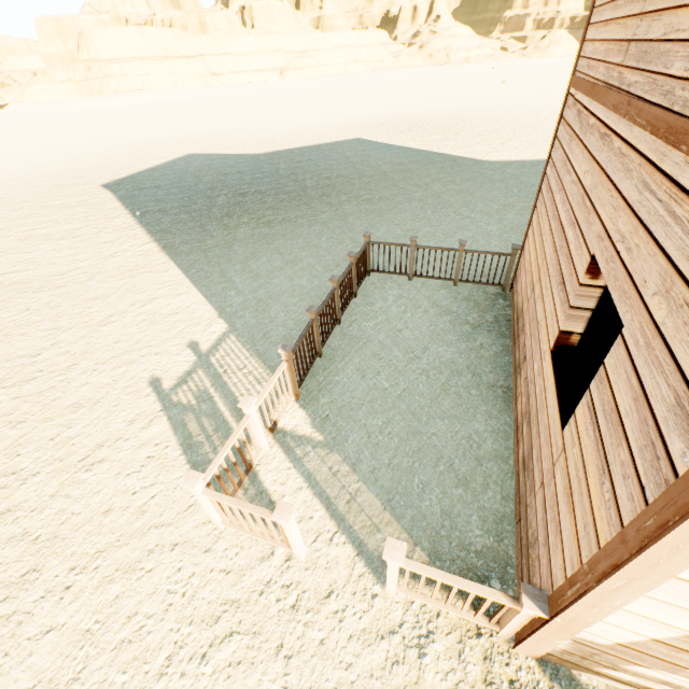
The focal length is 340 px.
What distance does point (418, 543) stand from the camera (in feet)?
12.3

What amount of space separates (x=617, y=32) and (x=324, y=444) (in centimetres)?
551

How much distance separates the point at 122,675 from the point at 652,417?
456cm

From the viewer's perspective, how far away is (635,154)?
2.48 meters

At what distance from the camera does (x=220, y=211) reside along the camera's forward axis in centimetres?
1241

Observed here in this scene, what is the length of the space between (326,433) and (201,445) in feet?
5.79

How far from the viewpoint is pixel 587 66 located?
434 cm

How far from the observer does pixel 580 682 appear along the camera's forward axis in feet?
9.39

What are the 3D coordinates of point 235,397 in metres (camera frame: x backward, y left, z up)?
(-5.50, 1.74, -0.85)

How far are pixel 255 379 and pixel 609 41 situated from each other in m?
6.08

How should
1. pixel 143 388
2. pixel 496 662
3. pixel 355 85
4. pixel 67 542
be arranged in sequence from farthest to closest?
pixel 355 85, pixel 143 388, pixel 67 542, pixel 496 662

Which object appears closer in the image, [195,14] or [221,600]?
[221,600]

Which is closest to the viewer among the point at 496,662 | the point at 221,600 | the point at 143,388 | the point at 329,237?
the point at 496,662

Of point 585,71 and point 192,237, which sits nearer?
point 585,71

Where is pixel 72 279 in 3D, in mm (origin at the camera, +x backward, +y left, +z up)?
(-9000, 7102, 1702)

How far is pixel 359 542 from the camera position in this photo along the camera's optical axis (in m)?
3.78

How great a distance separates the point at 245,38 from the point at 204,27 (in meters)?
12.9

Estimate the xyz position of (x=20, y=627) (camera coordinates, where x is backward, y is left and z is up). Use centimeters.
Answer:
(-337, 316, -276)

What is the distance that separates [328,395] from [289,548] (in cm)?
226

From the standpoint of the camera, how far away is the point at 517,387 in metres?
5.00

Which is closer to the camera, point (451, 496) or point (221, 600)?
point (221, 600)

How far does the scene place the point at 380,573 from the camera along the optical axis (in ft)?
11.6

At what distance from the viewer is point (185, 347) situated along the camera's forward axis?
6.56m
